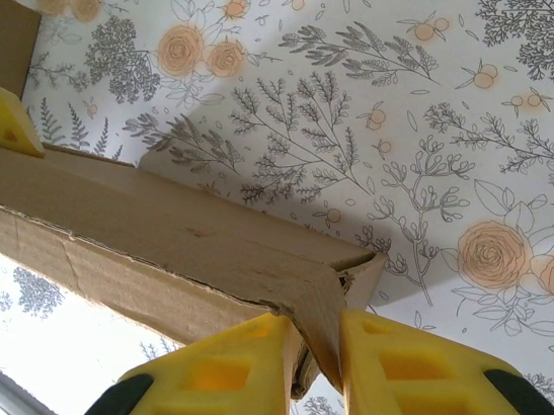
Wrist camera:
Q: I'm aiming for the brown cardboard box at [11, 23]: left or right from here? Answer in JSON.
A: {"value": "left"}
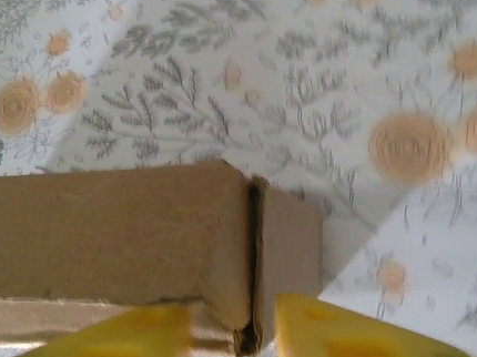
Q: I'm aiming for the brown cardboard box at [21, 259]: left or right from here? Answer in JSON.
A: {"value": "left"}
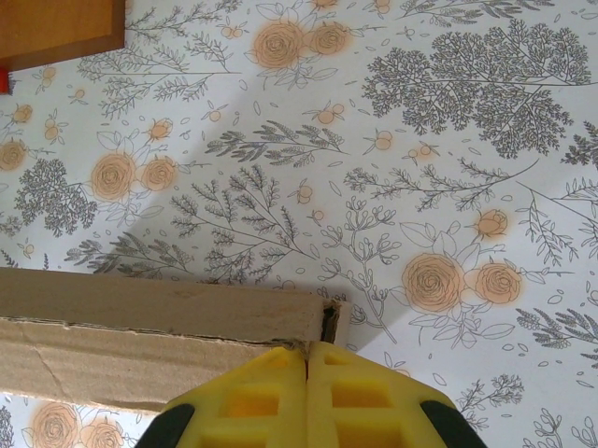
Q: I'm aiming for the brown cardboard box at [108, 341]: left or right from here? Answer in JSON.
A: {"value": "left"}
